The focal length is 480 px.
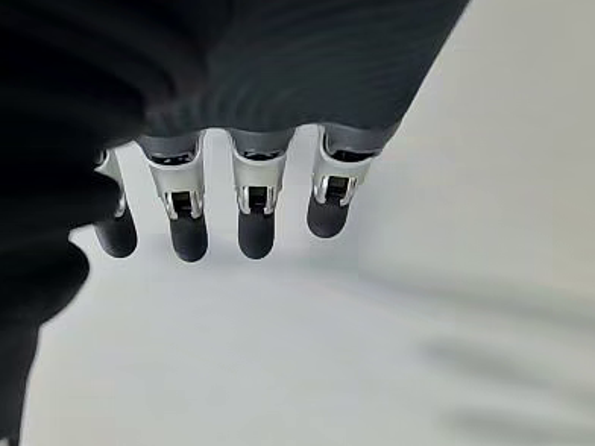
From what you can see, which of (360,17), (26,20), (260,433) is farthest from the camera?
(260,433)

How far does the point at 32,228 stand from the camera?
57 mm

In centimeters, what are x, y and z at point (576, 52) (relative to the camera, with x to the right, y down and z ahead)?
(18.7, -11.4, 37.0)

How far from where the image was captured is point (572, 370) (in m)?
0.432

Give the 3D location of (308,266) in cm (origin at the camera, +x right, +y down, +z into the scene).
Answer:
(1.0, 4.2, 45.8)

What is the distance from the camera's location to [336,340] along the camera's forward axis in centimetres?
47.4

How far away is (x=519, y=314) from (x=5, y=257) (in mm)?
442

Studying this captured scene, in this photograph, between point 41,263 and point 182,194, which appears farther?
point 182,194

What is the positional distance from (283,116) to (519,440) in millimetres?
468

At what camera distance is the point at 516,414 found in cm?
45.2

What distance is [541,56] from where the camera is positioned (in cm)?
37.5

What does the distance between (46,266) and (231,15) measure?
0.042m

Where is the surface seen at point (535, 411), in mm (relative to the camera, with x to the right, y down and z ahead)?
(214, 173, 447)

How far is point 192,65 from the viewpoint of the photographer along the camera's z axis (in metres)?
0.067

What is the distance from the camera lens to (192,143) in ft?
0.581

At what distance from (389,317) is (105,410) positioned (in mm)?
373

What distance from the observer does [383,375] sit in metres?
0.472

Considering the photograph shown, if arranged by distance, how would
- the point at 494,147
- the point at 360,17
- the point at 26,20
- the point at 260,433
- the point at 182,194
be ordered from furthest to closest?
the point at 260,433, the point at 494,147, the point at 182,194, the point at 360,17, the point at 26,20

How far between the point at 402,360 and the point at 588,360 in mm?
148

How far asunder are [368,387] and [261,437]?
143 millimetres

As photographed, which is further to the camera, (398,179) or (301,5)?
(398,179)

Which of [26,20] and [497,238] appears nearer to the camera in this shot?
[26,20]

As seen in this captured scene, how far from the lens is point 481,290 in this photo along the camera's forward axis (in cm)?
43.1
